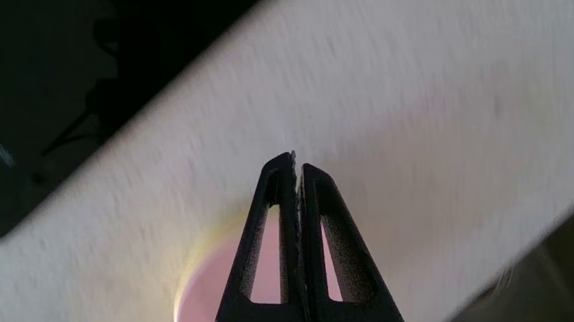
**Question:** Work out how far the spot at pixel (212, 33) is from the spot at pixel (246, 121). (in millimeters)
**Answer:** roughly 54 millimeters

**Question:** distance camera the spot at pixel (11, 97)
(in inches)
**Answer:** roughly 8.6 inches

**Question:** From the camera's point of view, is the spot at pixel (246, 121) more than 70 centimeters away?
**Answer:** nope

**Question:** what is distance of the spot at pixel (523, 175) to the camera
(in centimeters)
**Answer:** roughly 34.1 centimeters

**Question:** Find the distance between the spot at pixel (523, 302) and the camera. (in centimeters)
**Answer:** roughly 70.5 centimeters

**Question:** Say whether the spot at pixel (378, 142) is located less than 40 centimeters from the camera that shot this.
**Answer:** yep

